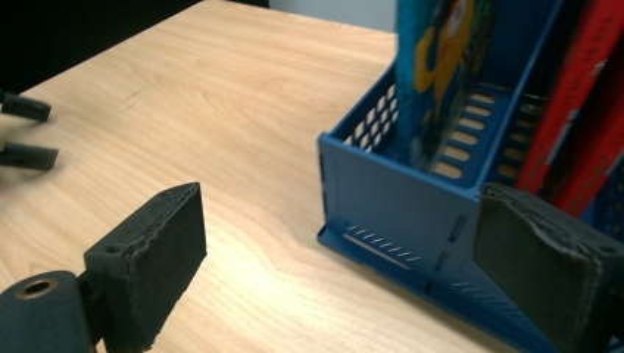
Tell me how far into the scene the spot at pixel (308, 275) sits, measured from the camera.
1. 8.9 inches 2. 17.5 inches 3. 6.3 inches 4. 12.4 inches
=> 1.
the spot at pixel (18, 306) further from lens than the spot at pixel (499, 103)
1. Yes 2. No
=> 2.
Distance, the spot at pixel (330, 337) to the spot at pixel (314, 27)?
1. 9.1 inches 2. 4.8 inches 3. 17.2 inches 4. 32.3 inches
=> 3.
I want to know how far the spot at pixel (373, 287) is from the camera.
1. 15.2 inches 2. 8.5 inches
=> 2.
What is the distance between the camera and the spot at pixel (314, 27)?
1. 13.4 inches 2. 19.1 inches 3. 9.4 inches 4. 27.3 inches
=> 2.
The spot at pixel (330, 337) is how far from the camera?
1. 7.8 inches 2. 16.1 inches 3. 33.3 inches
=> 1.
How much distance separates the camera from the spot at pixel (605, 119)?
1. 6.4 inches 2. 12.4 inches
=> 1.
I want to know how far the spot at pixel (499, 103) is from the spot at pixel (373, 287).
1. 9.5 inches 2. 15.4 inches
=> 1.
